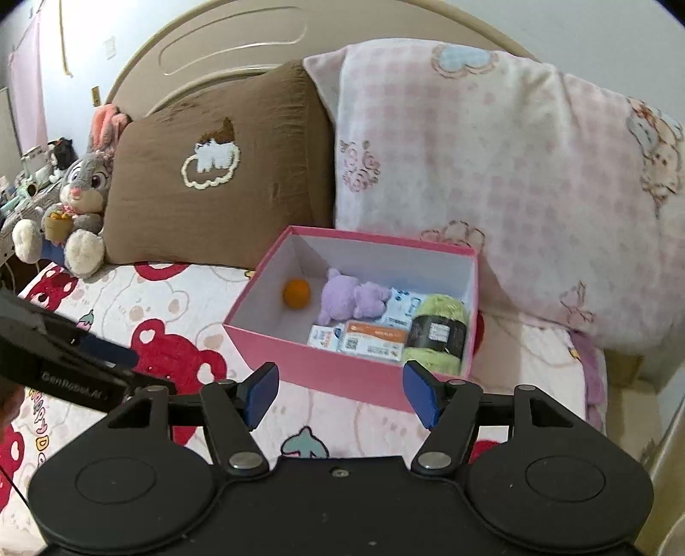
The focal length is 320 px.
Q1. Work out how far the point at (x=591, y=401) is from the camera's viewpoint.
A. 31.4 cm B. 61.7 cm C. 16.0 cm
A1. A.

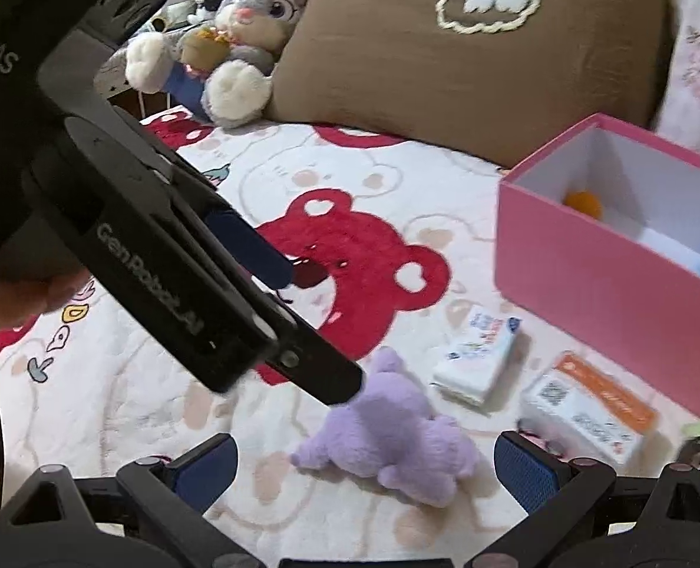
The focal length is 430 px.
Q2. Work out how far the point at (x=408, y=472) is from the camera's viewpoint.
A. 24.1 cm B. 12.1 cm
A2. A.

